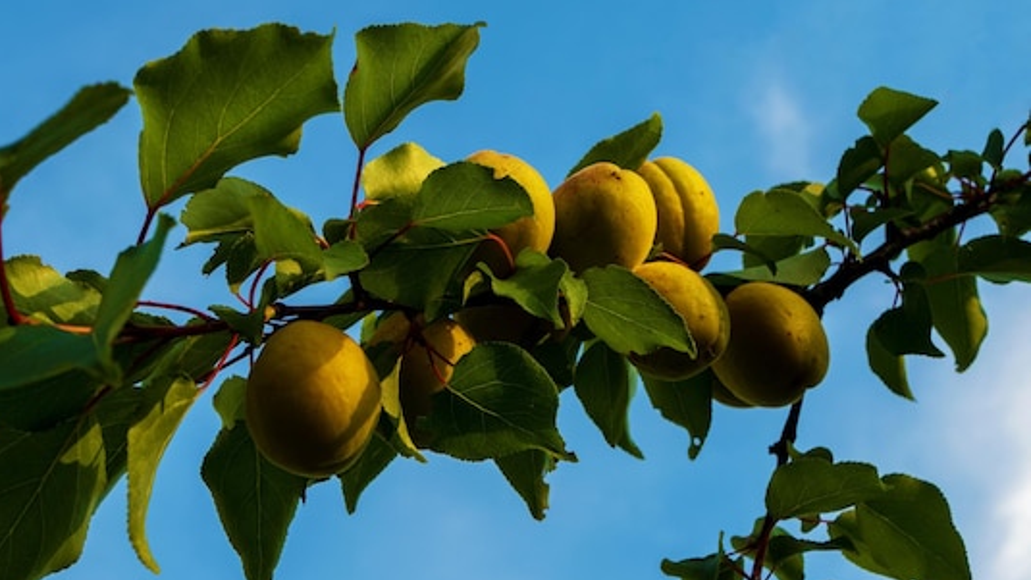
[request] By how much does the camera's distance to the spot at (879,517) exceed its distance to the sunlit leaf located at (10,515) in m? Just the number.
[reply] 0.151
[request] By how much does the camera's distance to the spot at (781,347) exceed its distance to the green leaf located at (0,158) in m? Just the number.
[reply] 0.202
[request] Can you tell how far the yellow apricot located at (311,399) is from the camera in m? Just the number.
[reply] 0.602
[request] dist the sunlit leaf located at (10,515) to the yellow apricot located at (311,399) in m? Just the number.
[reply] 0.108
